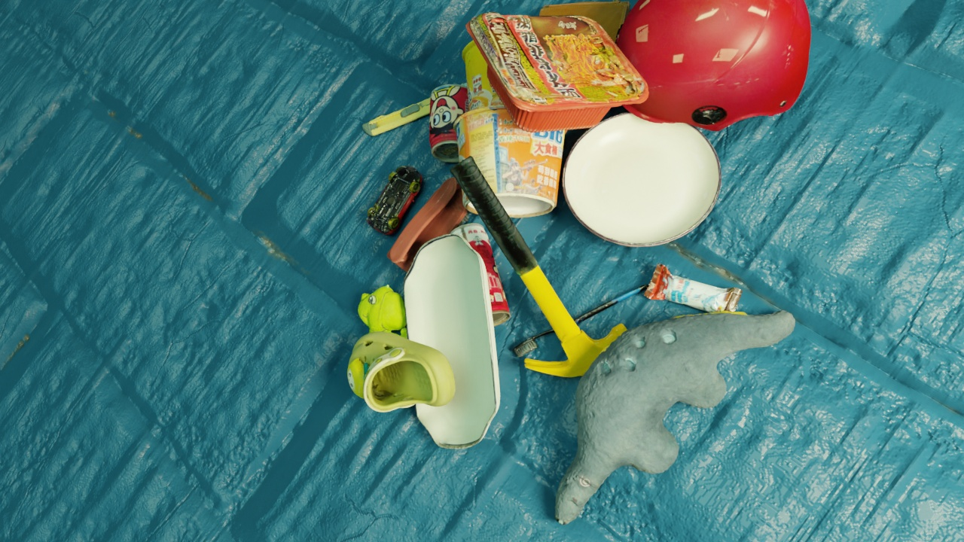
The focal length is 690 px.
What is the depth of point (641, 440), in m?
0.743
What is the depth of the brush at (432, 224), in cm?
95.2
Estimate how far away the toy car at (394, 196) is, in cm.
100.7
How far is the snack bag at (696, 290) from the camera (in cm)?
82.7
